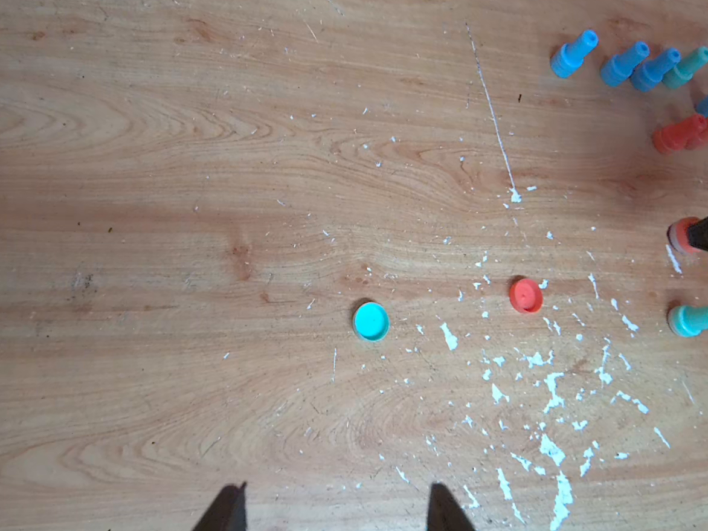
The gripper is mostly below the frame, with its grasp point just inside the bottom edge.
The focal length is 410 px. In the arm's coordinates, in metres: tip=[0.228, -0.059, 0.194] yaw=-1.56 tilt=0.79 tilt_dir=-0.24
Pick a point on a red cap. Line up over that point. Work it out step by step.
Red cap: pixel (525, 290)
Where the gripper would land: (264, 442)
Gap right in the picture ≈ 0.208 m
Gap up in the picture ≈ 0.106 m
Picture right, in the arm's axes = (cos(yaw), sin(yaw)) = (cos(-1.56), sin(-1.56)) = (0.011, -1.000)
Picture up, in the arm's axes = (-sin(yaw), cos(yaw)) = (1.000, 0.011)
Move = gap right × picture right + gap up × picture up = 0.208 × (0.011, -1.000) + 0.106 × (1.000, 0.011) = (0.108, -0.207) m
New position = tip + move = (0.228, -0.059) + (0.108, -0.207) = (0.336, -0.266) m
Length of the move = √(0.108² + (-0.207)²) = 0.233 m
Lined up before moving (within 0.02 m)? 0.233 ≥ 0.02, so no
